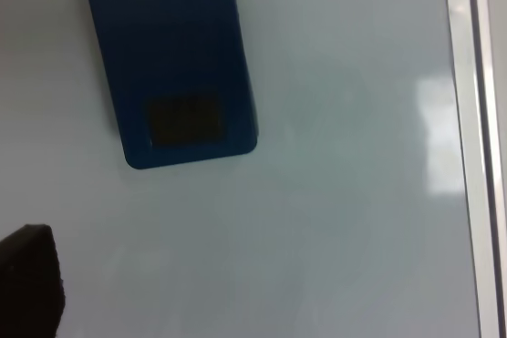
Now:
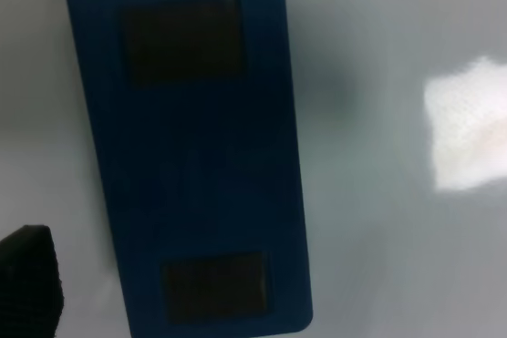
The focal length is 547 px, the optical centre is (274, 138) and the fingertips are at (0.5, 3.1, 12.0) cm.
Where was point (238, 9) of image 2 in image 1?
out of view
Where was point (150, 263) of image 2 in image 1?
[137, 102]
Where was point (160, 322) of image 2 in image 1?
[147, 147]
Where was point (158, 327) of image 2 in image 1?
[145, 151]
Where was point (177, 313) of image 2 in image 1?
[159, 140]
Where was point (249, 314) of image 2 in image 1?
[212, 139]
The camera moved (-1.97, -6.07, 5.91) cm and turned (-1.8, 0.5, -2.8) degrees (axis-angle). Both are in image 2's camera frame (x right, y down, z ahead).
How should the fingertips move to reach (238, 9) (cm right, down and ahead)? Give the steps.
In image 1: out of view, so can't triangulate
Estimated depth ≈ 14.3 cm
Right of the camera = (x - centre x) · depth / focal length = (238 - 274) · 14.3 / 547 = -0.9 cm
Down from the camera = (y - centre y) · depth / focal length = (9 - 138) · 14.3 / 547 = -3.4 cm
Offset = (right, down, depth) - fingertips = (-0.9, -3.4, 14.3) - (0.5, 3.1, 12.0) = (-1.4, -6.5, 2.3) cm
Between the fingers? no
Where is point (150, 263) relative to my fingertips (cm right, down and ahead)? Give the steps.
In image 1: (137, 102)
Lens distortion: small
Without the rotation = (137, 102) rotated by (1.8, -0.5, 2.8) degrees = (134, 78)
Shift in y = 78 - 263 = -185 px
Pixels from centre = 78 - 138 = -60 px
Depth = (focal length · move down - pixels from centre · move ahead) / shift = (547 · (-6.07) - (-60) · 5.91) / (-185) = (-3320.29 - (-354.6)) / (-185) = -2965.69 / (-185) = 16.0 cm
Right of the camera = (x - centre x) · depth / focal length = (150 - 274) · 16.0 / 547 = -3.6 cm
Down from the camera = (y - centre y) · depth / focal length = (263 - 138) · 16.0 / 547 = 3.7 cm
Offset = (right, down, depth) - fingertips = (-3.6, 3.7, 16.0) - (0.5, 3.1, 12.0) = (-4.1, 0.6, 4.0) cm
Between the fingers? no
